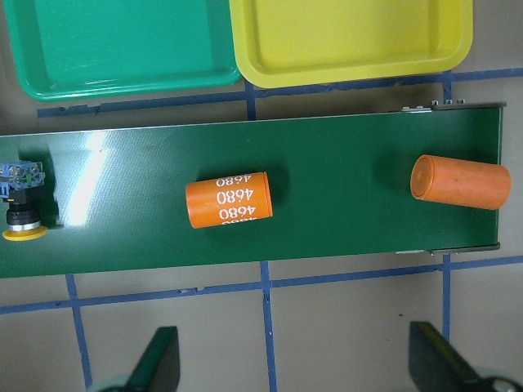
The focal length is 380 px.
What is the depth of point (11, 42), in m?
0.406
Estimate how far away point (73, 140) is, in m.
0.383
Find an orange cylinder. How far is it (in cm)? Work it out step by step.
Location: (234, 199)
Edge pixels: (187, 206), (269, 194)
Span in the image = sqrt((269 - 187)**2 + (206 - 194)**2) = 83 px
Real span ~ 7.9 cm
Depth = focal length * real span / span in the image = 380 * 7.9 / 83 = 36.2 cm
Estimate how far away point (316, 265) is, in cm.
49.1
